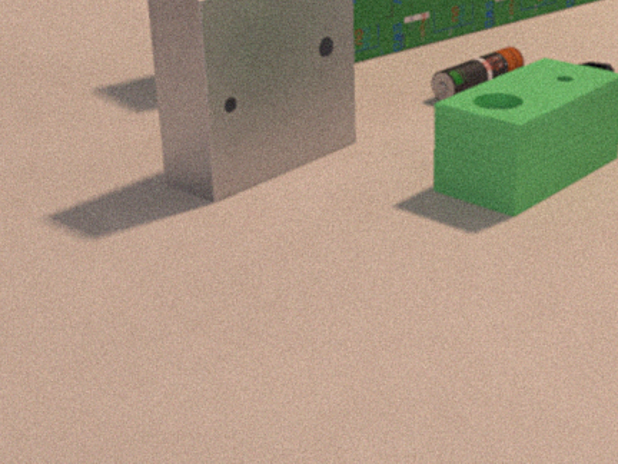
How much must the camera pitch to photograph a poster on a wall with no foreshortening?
~26 deg.
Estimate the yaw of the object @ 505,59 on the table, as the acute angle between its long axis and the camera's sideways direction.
~43 deg.
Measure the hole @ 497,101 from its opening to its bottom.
~0.005 meters.
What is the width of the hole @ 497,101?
~0.018 meters.
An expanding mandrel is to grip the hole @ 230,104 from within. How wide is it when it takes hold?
~0.006 meters.
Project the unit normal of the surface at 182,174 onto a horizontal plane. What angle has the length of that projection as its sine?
~90 deg.
